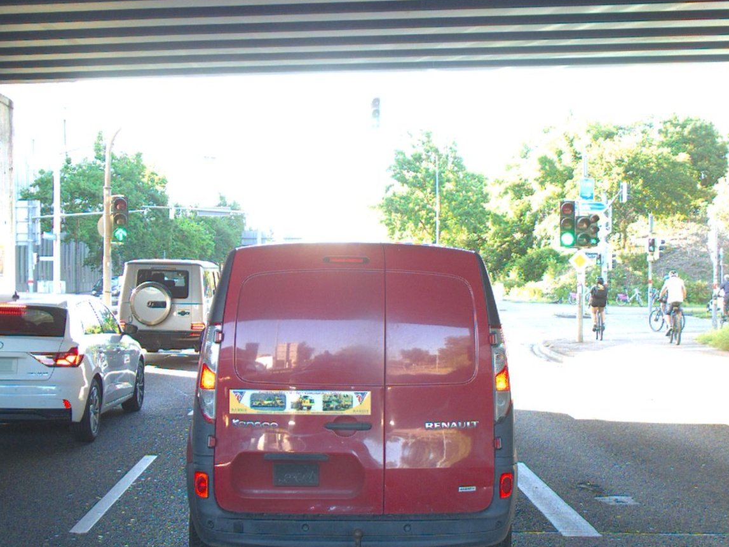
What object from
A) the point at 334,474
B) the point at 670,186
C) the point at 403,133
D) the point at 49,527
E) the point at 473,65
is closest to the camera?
the point at 334,474

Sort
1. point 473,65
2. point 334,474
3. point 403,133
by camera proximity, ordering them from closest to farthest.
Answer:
point 334,474
point 473,65
point 403,133

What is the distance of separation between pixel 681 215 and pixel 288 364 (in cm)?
7327

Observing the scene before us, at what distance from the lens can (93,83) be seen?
776 inches

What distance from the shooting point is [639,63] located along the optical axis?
18304 millimetres

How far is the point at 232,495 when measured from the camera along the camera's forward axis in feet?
16.7

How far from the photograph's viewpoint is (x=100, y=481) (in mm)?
8154

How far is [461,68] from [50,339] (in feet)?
35.8

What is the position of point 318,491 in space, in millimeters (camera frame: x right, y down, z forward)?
(-230, 1025, 5035)

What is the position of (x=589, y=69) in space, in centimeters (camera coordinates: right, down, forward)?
(409, -353, 1875)

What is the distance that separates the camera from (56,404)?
960cm

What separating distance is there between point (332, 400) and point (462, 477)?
29.6 inches

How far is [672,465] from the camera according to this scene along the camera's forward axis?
362 inches

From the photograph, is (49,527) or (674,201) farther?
(674,201)

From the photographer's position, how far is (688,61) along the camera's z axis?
1827cm

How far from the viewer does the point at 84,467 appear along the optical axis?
8.72m

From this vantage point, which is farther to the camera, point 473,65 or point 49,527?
point 473,65

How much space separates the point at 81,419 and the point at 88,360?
1.83 ft

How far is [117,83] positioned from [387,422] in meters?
15.8

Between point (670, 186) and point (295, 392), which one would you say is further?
point (670, 186)

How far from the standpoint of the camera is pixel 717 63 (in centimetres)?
1834

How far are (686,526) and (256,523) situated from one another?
3262 mm

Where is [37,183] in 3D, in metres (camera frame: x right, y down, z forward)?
(-23.65, -6.19, 74.22)
